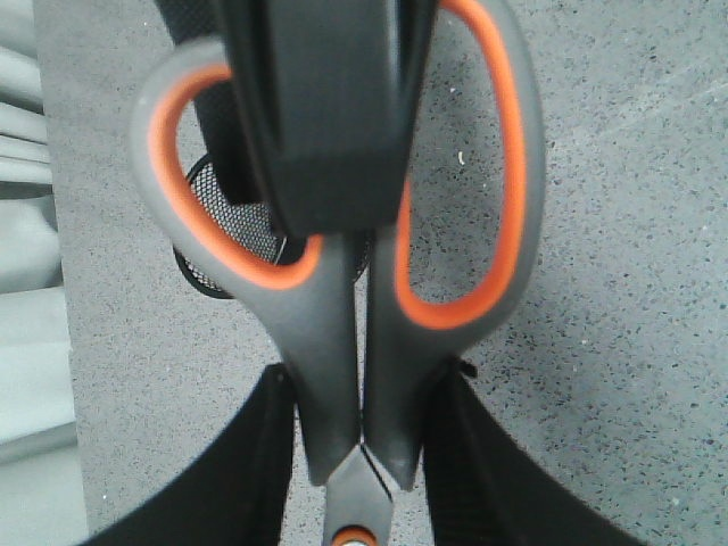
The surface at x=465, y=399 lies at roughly 9.8 cm from the camera.
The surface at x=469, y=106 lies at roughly 35.3 cm from the camera.
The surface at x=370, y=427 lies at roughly 12.0 cm from the camera.
